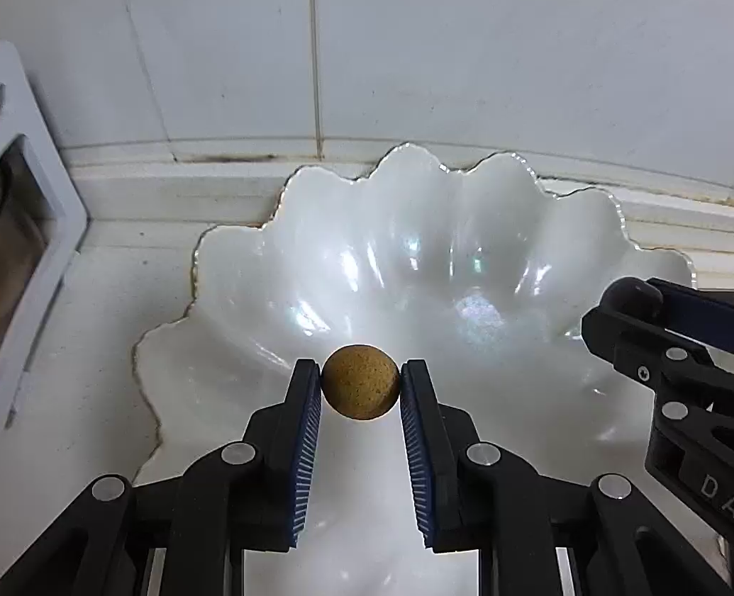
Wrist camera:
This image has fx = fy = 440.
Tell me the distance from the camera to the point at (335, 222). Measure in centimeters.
23.1 centimetres
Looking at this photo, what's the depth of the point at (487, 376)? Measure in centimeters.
23.0 centimetres
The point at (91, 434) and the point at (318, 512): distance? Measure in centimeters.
13.6 centimetres
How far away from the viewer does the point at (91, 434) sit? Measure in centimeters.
20.4 centimetres
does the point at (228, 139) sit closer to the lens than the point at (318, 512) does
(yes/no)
no
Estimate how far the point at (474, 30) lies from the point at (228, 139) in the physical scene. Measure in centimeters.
16.8 centimetres
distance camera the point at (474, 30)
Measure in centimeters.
19.7 centimetres
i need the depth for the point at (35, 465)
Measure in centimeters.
18.6 centimetres
